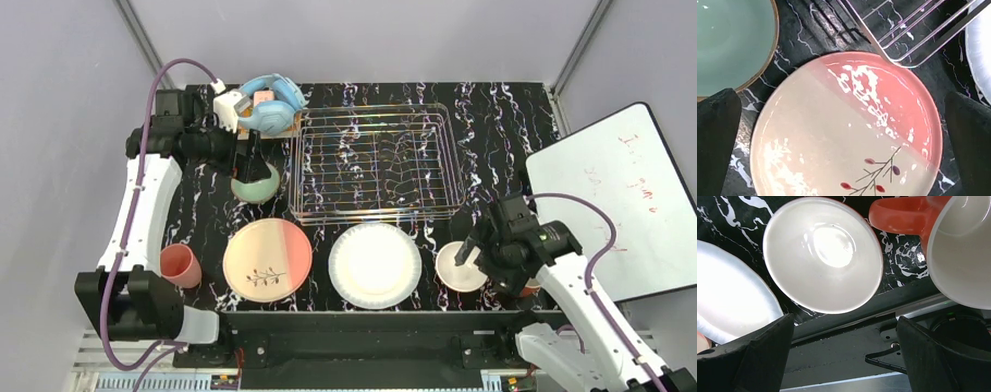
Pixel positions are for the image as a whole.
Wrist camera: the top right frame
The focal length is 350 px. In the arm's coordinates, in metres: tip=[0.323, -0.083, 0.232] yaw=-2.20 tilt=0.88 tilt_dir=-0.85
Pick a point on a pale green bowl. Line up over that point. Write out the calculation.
Pale green bowl: at (698, 23)
Spot straight below the gripper: (790, 66)
Gap right in the image ≈ -0.083 m
Gap up in the image ≈ 0.040 m
Image right, in the arm's axes = (cos(yaw), sin(yaw)) = (cos(-2.20), sin(-2.20)) = (-0.589, -0.808)
Image up, in the arm's axes = (-sin(yaw), cos(yaw)) = (0.808, -0.589)
Move = gap right × image right + gap up × image up = -0.083 × (-0.589, -0.808) + 0.040 × (0.808, -0.589) = (0.081, 0.044) m
Goal = tip + move = (0.323, -0.083) + (0.081, 0.044) = (0.404, -0.039) m
Length of the move = √(0.081² + 0.044²) = 0.092 m
Lined up already (within 0.02 m)? 0.092 ≥ 0.02, so no
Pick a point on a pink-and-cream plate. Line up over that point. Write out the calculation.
Pink-and-cream plate: at (847, 147)
Spot straight below the gripper: (790, 66)
Gap right in the image ≈ 0.062 m
Gap up in the image ≈ -0.086 m
Image right, in the arm's axes = (cos(yaw), sin(yaw)) = (cos(-2.20), sin(-2.20)) = (-0.589, -0.808)
Image up, in the arm's axes = (-sin(yaw), cos(yaw)) = (0.808, -0.589)
Move = gap right × image right + gap up × image up = 0.062 × (-0.589, -0.808) + (-0.086) × (0.808, -0.589) = (-0.106, 0.001) m
Goal = tip + move = (0.323, -0.083) + (-0.106, 0.001) = (0.217, -0.082) m
Length of the move = √((-0.106)² + 0.001²) = 0.106 m
Lined up already (within 0.02 m)? 0.106 ≥ 0.02, so no
